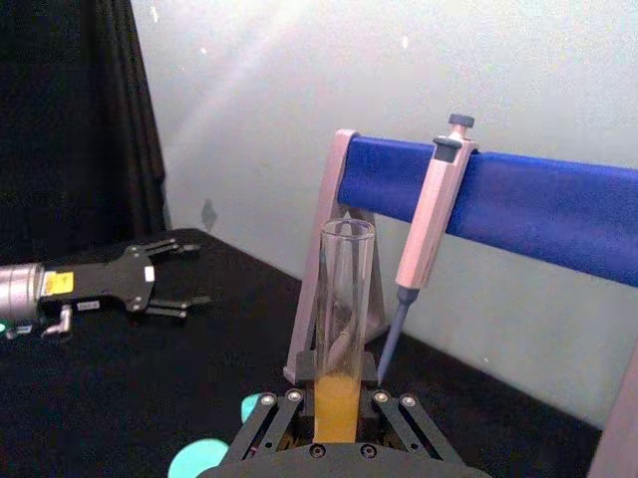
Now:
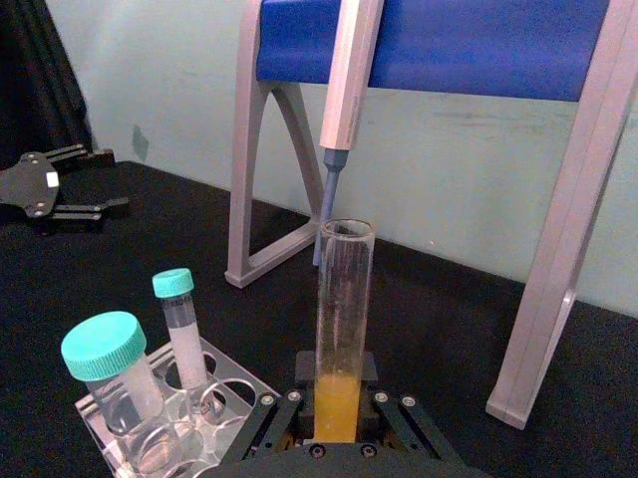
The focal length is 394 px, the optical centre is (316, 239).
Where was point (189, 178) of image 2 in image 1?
[251, 254]
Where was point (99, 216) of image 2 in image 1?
[185, 314]
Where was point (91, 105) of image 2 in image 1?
[170, 174]
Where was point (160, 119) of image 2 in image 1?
[232, 198]
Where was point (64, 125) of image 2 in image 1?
[144, 190]
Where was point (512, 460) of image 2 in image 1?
out of view
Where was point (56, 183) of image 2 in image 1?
[152, 278]
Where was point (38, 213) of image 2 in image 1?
[135, 307]
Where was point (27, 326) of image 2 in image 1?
[104, 398]
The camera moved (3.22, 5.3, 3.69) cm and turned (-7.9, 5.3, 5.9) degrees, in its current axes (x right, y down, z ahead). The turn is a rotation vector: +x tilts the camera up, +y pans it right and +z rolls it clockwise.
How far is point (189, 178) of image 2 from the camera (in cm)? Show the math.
Match in image 1: (251, 254)
Lens distortion: small
Corrected for the turn = (251, 254) rotated by (7.9, -5.3, -5.9) degrees = (212, 208)
Shift in y = 208 − 178 = 30 px
Pixels from centre = 208 − 239 = -31 px
Depth = (focal length × move down − pixels from centre × move ahead) ÷ shift = (394 × 5.3 − (-31) × 3.69) ÷ 30 = (2088.2 − (-114.39)) ÷ 30 = 2202.59 ÷ 30 = 73.4 cm
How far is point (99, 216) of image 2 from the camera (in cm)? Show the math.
Match in image 1: (185, 314)
Lens distortion: small
Corrected for the turn = (185, 314) rotated by (7.9, -5.3, -5.9) degrees = (152, 276)
Shift in y = 276 − 216 = 60 px
Pixels from centre = 276 − 239 = 37 px
Depth = (focal length × move down − pixels from centre × move ahead) ÷ shift = (394 × 5.3 − 37 × 3.69) ÷ 60 = (2088.2 − 136.53) ÷ 60 = 1951.67 ÷ 60 = 32.5 cm
